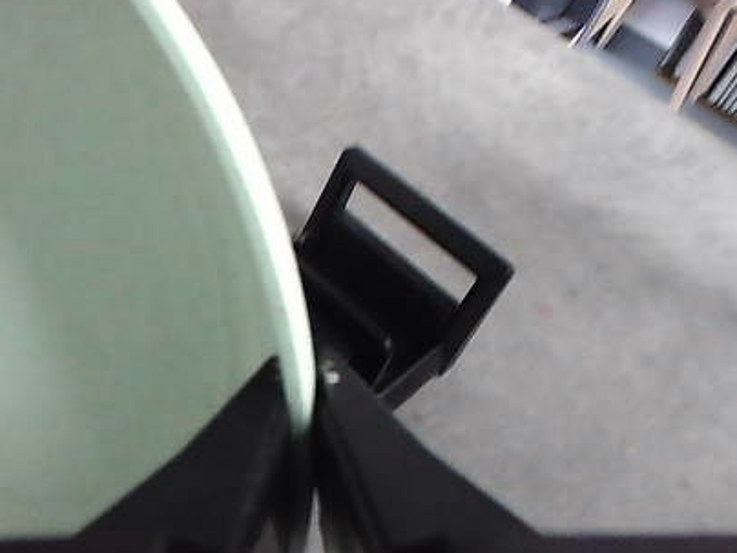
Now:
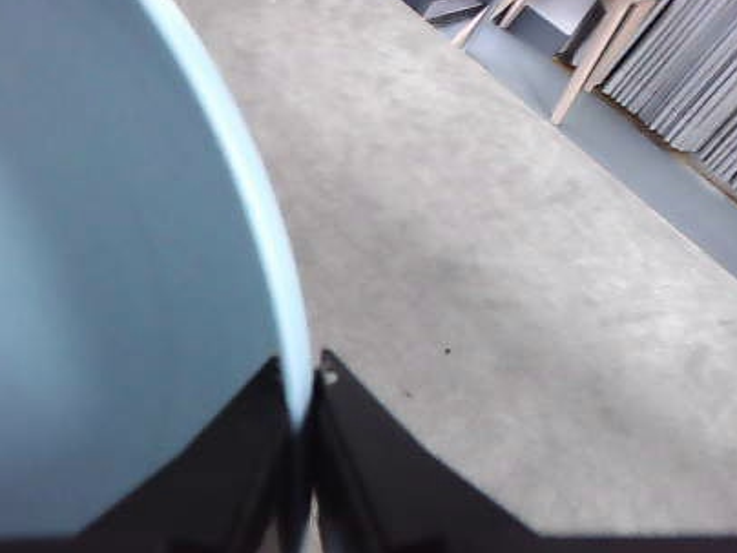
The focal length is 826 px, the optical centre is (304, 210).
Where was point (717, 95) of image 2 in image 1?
out of view
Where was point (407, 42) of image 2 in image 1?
[533, 45]
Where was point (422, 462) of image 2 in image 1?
on the gripper
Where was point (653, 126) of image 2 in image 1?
out of view
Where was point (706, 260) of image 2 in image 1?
out of view
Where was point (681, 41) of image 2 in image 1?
out of view
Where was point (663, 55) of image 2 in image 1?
out of view
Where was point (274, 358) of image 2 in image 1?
on the gripper
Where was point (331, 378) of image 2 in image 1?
on the gripper
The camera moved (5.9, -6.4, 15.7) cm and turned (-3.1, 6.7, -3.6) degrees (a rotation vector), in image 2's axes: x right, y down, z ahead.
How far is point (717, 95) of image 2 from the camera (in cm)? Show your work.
Same point in image 1: out of view, so can't triangulate
Depth by eye ≈ 295.3 cm
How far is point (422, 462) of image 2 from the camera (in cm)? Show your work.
Same point in image 1: it moves with the camera, so can't triangulate
Depth by eye ≈ 9.3 cm
